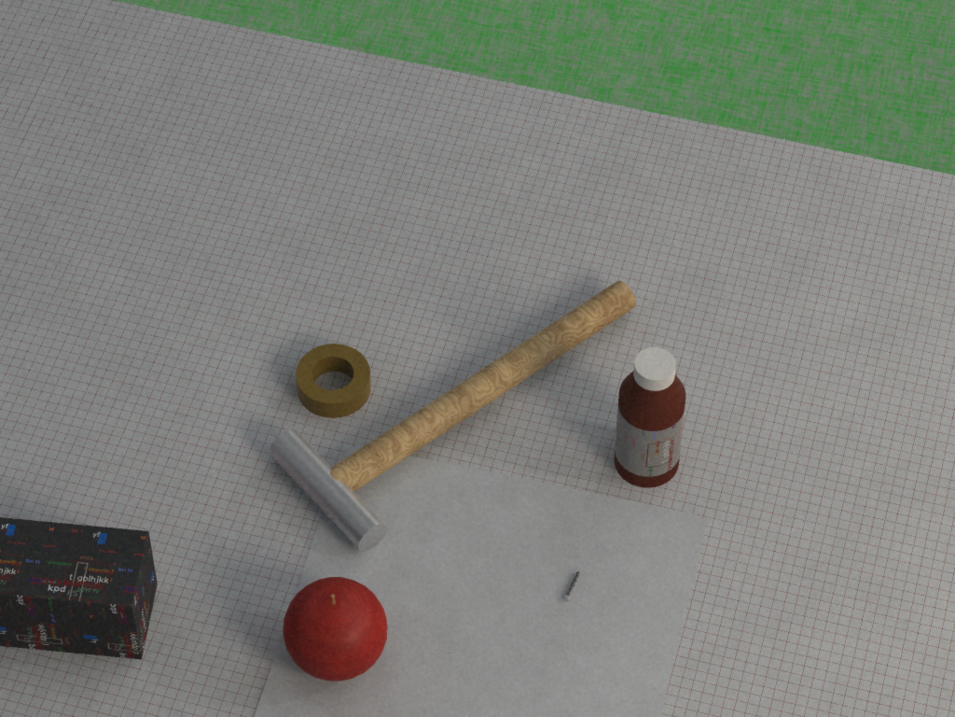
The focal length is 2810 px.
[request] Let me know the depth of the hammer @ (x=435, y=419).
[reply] 2.12m or so.
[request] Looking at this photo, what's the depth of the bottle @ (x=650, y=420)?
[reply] Estimated at 2.05m.
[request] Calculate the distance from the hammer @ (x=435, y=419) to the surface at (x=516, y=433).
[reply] It comes to 0.07m.
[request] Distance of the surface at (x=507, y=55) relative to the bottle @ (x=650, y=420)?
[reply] I'd say 1.47m.
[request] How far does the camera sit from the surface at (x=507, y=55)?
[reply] About 3.45m from the camera.
